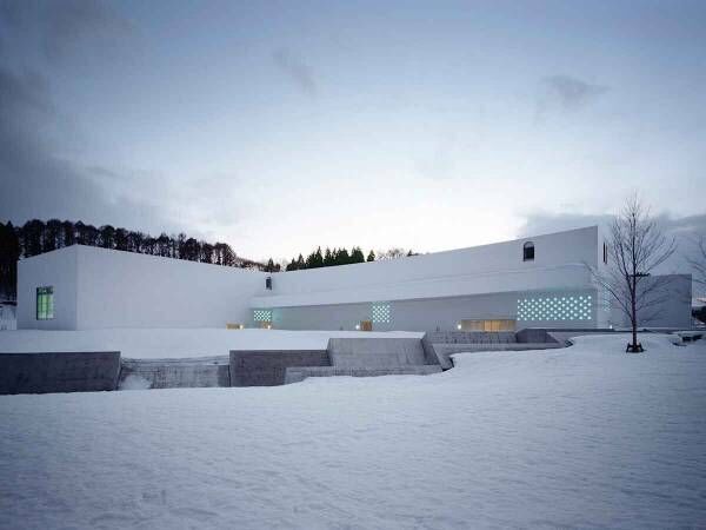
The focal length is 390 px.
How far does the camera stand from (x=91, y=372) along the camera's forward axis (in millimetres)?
12328

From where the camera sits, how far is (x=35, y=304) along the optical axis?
89.8 ft

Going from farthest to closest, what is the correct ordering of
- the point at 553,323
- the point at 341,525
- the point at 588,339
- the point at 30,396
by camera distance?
the point at 553,323 > the point at 588,339 > the point at 30,396 > the point at 341,525

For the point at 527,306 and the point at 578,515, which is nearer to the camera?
the point at 578,515

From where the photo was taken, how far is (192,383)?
14.0 m

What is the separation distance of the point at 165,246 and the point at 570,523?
3007 inches

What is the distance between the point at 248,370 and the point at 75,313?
670 inches

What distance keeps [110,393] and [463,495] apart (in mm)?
8186

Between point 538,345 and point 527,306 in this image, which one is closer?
point 538,345

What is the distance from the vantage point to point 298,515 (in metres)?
2.64

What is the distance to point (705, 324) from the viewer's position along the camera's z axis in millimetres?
39125

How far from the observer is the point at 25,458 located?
3762mm

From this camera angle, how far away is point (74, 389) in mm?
11836

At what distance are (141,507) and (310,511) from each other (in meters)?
1.20

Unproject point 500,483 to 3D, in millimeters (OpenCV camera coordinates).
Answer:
(1173, 1733, 3100)

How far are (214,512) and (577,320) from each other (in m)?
23.0

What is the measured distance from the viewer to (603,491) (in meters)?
2.91

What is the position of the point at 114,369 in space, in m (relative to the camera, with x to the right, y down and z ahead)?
(-7.80, 3.41, 12.77)

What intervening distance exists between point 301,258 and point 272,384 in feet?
213

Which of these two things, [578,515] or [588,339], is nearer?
[578,515]

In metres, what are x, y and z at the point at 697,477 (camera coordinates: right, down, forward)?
(2.75, 1.70, 3.12)

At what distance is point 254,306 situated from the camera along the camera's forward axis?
120ft

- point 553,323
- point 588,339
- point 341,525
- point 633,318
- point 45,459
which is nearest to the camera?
point 341,525
